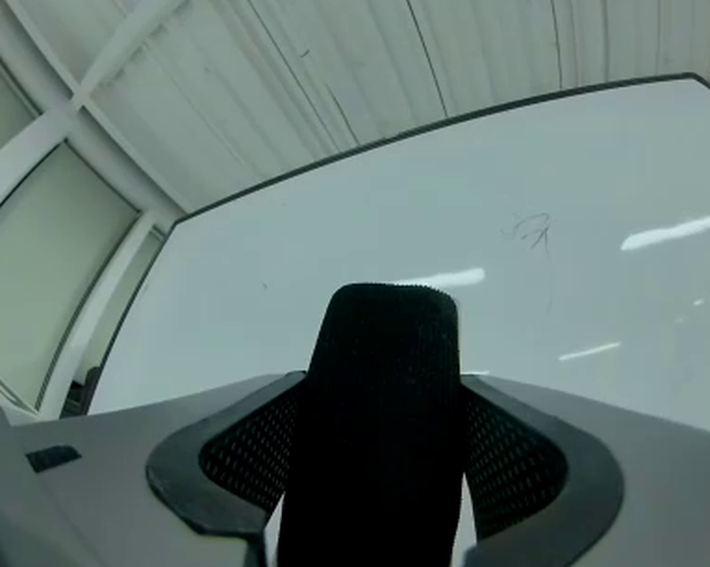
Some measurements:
1. Estimate the distance between the camera and the faint pen squiggle at pixel x=532, y=236. Round it.
23 centimeters
2. In the actual world, the eraser at pixel x=379, y=449 is how far from the point at x=618, y=382? Round it.
18 centimeters
3. Compute the depth of the point at x=618, y=382 in camera coordinates. Round it.
15 centimeters
4. From the camera's point of view, is the eraser at pixel x=379, y=449 or the point at x=584, y=260 farther away?
the point at x=584, y=260
5. Where along the depth axis is the point at x=397, y=163, counting from the camera? Round it.
39 centimeters
6. Which sits further from the lens, the point at x=256, y=162 or the point at x=527, y=403?
the point at x=256, y=162
7. How much distance separates the camera from the point at x=588, y=167? Round it.
23 centimeters
8. From where this photo was taken, how far away is the point at x=516, y=162? Round it.
29 centimeters
